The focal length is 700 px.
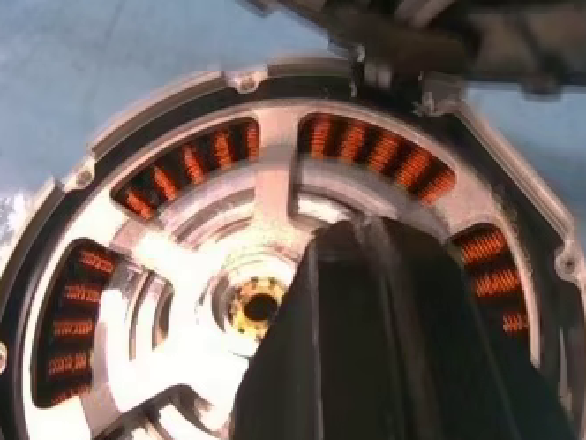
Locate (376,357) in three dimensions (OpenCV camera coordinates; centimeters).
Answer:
(0.8, 1.3, 6.7)

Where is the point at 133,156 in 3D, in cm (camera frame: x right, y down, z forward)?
(-2.7, -1.1, 11.7)

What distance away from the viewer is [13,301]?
0.12 m

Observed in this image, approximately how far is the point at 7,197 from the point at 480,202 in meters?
0.12

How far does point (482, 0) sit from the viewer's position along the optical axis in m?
0.09

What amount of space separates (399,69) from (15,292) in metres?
0.07

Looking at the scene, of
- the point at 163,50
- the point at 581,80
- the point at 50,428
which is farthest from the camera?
the point at 163,50

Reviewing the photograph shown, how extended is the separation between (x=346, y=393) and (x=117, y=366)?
0.198 feet

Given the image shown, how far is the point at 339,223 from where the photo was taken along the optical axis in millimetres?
96

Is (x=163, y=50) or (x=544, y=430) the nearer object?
(x=544, y=430)

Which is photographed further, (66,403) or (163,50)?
(163,50)

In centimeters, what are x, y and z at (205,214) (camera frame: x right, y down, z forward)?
(-1.4, -0.1, 11.5)

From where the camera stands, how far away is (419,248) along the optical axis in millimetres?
87

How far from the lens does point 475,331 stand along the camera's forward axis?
0.235 ft

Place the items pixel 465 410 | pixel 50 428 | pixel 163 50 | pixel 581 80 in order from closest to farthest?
pixel 465 410
pixel 581 80
pixel 50 428
pixel 163 50

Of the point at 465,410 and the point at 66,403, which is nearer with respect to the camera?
the point at 465,410

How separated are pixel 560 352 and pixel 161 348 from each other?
0.06 m

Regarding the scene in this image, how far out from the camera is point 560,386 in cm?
9.7

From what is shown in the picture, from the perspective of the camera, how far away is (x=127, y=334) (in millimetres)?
117

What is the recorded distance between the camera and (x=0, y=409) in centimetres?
11.3

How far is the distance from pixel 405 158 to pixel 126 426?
59 millimetres

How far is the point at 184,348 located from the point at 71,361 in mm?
22

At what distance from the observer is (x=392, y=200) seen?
0.11m
